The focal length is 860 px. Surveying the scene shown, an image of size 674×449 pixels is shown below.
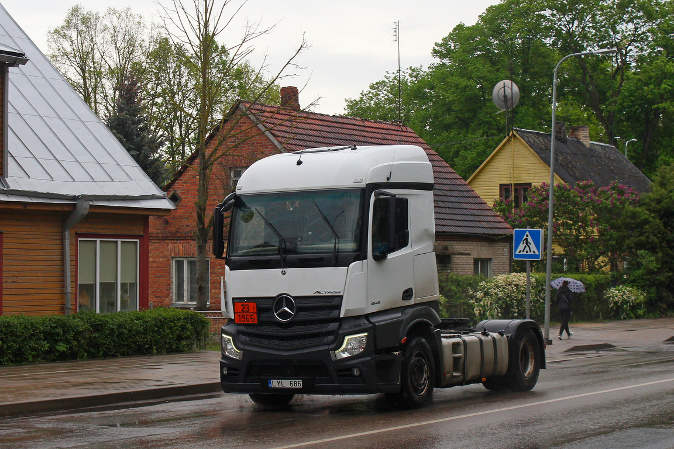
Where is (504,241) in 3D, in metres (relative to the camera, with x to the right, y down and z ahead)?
(5.86, 0.59, 30.12)

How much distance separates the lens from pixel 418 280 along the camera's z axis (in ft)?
37.4

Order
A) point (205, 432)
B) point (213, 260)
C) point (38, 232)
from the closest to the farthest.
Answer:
point (205, 432) → point (38, 232) → point (213, 260)

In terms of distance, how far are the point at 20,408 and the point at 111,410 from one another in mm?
1177

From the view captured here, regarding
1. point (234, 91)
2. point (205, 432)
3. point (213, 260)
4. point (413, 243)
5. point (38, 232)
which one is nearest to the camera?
point (205, 432)

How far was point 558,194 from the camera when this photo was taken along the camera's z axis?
33627 mm

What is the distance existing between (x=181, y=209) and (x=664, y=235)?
19460mm

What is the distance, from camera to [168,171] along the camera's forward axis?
4021cm

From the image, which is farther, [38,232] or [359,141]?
[359,141]

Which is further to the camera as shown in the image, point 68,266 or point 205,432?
point 68,266

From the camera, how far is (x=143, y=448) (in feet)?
28.0

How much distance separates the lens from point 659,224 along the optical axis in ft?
112

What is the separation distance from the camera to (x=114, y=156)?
20.1 meters

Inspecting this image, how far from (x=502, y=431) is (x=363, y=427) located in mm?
1566

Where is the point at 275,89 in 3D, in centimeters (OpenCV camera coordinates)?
(-216, -477, 3034)

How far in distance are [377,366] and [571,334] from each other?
16692 mm

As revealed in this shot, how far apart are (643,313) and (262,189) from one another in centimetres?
2596

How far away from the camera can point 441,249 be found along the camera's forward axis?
27177 mm

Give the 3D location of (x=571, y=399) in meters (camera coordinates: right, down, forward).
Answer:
(3.29, 2.45, 12.05)

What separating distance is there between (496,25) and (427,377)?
4622 cm

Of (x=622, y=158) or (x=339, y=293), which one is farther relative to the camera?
(x=622, y=158)

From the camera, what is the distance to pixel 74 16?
171ft

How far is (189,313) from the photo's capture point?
1838 centimetres
